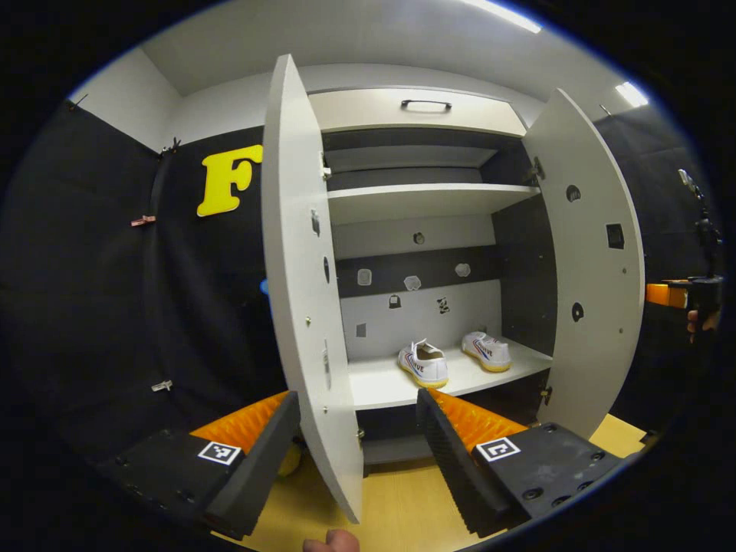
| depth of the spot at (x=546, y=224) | 42.3 centimeters |
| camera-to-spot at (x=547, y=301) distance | 45.1 centimeters |
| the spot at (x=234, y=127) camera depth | 78.9 centimeters |
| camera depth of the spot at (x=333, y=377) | 26.8 centimeters |
